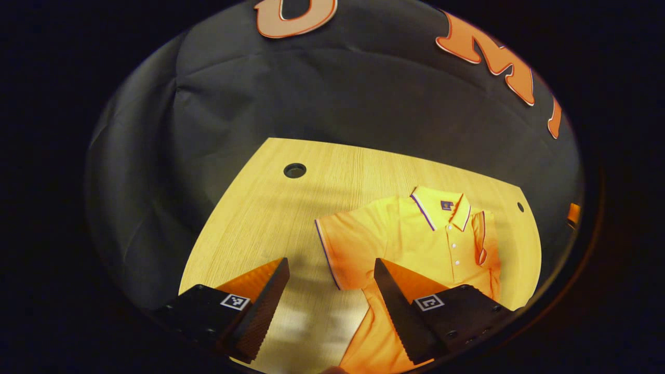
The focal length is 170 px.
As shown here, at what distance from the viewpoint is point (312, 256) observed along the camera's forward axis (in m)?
0.239

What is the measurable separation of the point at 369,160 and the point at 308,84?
0.281 m

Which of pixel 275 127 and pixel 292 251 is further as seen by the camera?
pixel 275 127

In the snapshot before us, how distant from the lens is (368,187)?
34.4 centimetres

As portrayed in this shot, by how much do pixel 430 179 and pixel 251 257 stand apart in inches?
17.94

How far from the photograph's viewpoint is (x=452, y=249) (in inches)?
10.12

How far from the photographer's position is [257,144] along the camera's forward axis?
515mm

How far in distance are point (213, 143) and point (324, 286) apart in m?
0.580

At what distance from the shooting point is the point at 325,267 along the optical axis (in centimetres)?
22.9

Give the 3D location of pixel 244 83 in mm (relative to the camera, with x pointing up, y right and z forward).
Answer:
(355, -253, 342)

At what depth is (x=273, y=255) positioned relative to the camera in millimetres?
231

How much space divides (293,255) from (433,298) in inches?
8.46

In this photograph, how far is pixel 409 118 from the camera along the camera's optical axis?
0.367 metres

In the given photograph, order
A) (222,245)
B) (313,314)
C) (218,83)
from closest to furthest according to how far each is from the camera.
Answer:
(313,314), (222,245), (218,83)

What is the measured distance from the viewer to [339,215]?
11.46 inches

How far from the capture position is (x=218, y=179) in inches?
20.87

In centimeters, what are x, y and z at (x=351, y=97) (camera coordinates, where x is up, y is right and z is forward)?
(27.0, 5.1, 36.1)

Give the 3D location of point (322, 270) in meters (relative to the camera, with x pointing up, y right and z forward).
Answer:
(-0.137, -0.014, 0.225)

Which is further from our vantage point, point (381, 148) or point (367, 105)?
point (381, 148)

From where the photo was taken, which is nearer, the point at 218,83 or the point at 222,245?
the point at 222,245

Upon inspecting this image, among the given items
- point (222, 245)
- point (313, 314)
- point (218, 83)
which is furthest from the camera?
point (218, 83)

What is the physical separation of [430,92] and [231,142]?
0.625m

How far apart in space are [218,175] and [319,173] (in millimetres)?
426
